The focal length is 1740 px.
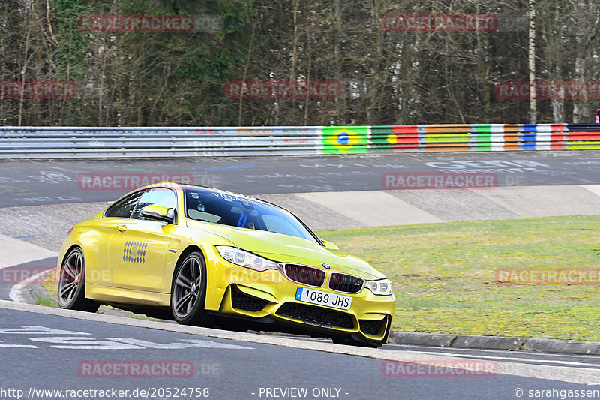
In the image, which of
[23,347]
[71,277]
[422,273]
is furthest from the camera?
[422,273]

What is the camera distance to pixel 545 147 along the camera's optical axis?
71.8 metres

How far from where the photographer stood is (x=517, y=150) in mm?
70437

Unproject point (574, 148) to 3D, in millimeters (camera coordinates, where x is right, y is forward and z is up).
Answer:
(11399, 72500, 2121)

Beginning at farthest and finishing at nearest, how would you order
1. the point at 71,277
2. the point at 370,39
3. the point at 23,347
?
the point at 370,39 > the point at 71,277 > the point at 23,347

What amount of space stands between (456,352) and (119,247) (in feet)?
12.2

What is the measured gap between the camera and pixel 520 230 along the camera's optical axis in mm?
38562

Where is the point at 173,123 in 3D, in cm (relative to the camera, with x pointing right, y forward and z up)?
(-542, 7481, 328)

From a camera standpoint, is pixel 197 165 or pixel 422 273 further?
pixel 197 165

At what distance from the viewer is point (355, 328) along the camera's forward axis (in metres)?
16.2

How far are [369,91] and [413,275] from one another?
5237 centimetres

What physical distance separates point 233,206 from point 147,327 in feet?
11.3

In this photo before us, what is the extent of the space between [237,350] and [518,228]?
1075 inches

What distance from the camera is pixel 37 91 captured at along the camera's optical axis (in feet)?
225

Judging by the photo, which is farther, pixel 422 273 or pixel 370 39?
pixel 370 39

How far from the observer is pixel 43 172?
49062 mm

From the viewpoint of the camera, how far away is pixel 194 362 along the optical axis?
38.1 feet

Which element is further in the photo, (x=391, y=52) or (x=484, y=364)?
(x=391, y=52)

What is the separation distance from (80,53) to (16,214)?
112ft

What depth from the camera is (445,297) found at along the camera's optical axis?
2345cm

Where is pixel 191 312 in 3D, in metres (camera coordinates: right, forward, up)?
(-0.98, 15.77, -1.02)

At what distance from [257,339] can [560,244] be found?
19.9 m

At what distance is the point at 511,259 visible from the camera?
29953 mm
